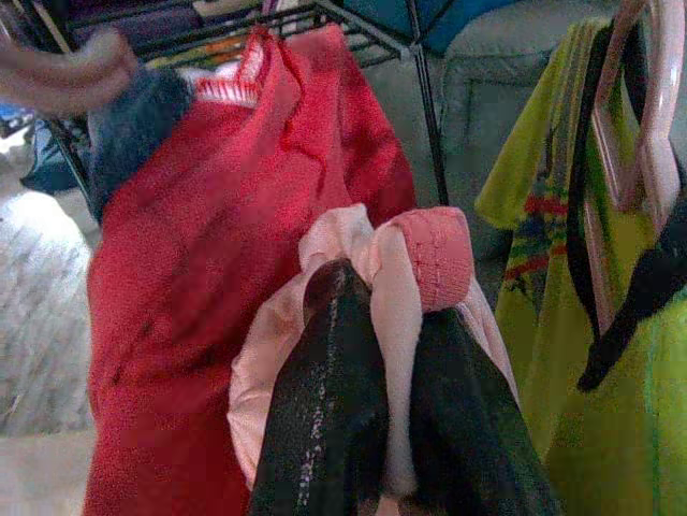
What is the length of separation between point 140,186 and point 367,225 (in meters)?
0.080

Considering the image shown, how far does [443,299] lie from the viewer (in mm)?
67

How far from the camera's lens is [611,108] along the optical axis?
20.2 centimetres

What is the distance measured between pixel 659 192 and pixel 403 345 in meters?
0.126

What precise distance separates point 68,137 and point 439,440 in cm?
60.0

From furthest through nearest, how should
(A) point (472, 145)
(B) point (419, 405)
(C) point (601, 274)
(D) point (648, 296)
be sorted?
(A) point (472, 145)
(C) point (601, 274)
(D) point (648, 296)
(B) point (419, 405)

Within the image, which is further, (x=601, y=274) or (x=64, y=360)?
(x=64, y=360)

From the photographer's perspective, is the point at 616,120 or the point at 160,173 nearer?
the point at 160,173

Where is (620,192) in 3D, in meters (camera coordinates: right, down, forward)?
(0.114, -0.027, 0.180)

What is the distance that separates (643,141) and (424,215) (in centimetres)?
12.3

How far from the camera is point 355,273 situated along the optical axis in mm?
79

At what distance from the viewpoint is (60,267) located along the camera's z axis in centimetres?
100.5

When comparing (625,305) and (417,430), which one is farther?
(625,305)

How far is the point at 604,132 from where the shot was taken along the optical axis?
0.201 m

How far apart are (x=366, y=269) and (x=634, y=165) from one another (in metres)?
0.139

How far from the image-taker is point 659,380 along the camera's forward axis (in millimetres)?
138

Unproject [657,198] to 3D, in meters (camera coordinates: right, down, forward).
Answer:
(0.101, -0.020, 0.141)

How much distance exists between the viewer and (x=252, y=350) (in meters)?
0.116

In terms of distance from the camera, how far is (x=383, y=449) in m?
0.061

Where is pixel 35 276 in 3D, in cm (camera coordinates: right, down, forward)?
(-71.5, 4.1, 98.8)

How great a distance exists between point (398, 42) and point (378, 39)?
0.147ft

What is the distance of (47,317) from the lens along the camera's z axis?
91.5 centimetres

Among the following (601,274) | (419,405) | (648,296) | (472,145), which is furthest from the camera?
(472,145)
